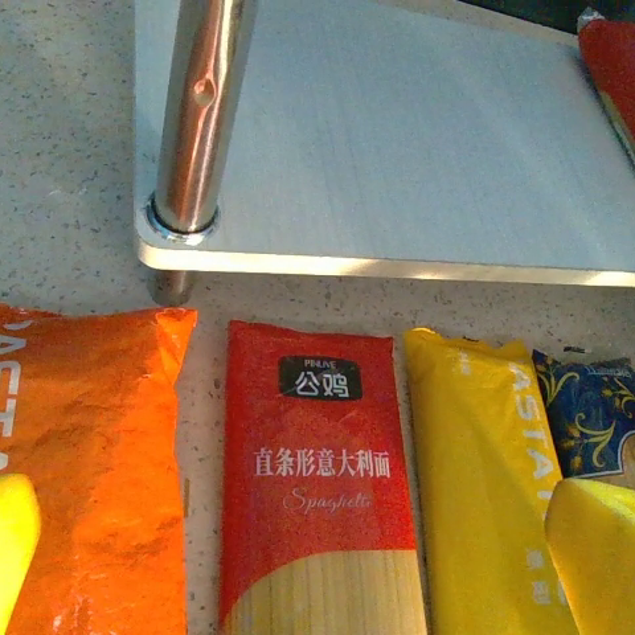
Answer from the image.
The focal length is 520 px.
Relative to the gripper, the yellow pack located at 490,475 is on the right.
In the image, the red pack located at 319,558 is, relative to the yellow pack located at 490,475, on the left.
